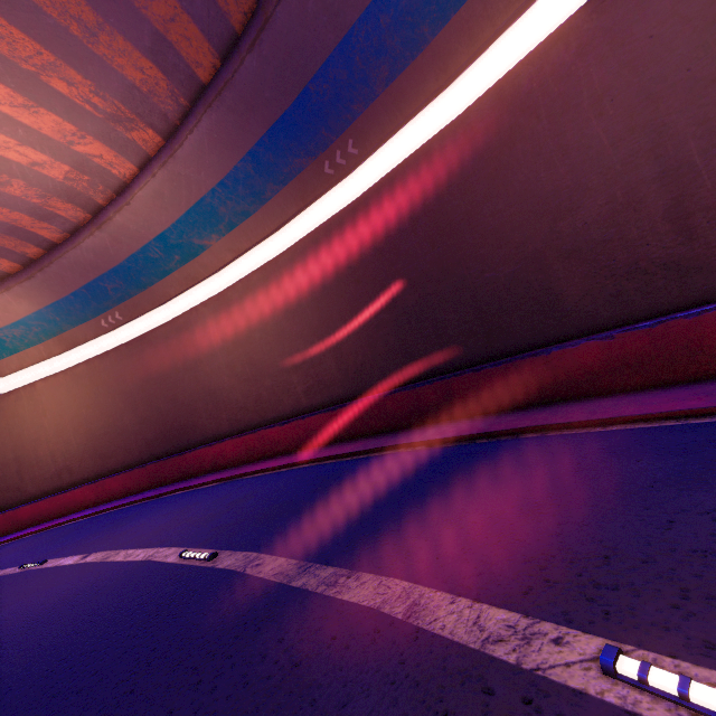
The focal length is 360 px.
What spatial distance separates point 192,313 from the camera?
16.8 m

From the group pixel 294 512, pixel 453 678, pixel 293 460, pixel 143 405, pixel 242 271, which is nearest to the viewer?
pixel 453 678

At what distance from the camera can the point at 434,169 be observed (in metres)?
9.89

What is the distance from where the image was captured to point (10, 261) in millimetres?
15469

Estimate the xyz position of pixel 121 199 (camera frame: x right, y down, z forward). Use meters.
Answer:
(-8.86, -5.92, 13.40)

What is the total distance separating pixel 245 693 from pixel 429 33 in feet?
40.4

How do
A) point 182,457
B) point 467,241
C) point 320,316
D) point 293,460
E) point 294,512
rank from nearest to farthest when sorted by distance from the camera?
point 294,512 → point 467,241 → point 293,460 → point 320,316 → point 182,457

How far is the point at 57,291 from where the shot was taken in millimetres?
16969

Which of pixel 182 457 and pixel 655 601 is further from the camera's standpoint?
pixel 182 457

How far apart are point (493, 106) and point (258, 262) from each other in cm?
1012

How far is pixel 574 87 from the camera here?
744cm

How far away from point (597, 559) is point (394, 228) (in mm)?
9788

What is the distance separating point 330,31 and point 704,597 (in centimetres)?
1209

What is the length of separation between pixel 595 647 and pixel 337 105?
12.4m

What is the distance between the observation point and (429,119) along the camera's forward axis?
9.98 metres

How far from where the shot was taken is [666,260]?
7012 mm

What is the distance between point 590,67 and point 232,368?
15.1 meters

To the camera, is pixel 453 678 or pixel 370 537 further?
pixel 370 537

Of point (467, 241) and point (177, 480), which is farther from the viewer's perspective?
point (177, 480)

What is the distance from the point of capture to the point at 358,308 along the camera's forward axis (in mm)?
12422

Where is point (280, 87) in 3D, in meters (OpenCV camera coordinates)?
(-2.19, -7.61, 10.08)

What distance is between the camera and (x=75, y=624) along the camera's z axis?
570cm

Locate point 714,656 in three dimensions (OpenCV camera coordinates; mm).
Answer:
(2175, 1820, 2186)
